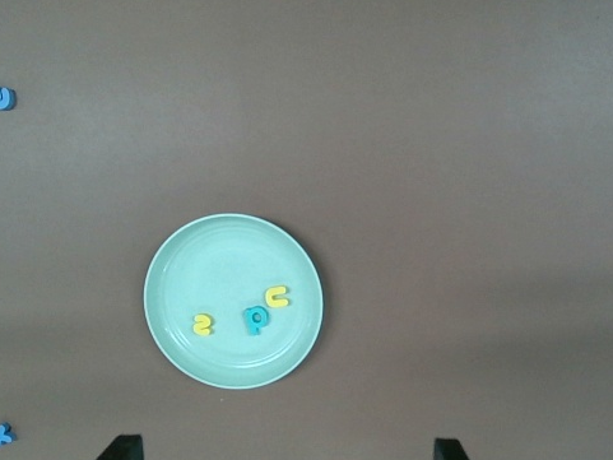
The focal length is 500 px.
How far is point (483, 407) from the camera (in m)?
0.582
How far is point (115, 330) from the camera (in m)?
0.578
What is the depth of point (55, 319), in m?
0.578
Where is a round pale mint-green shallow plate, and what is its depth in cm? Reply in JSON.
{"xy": [216, 268], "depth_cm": 55.5}
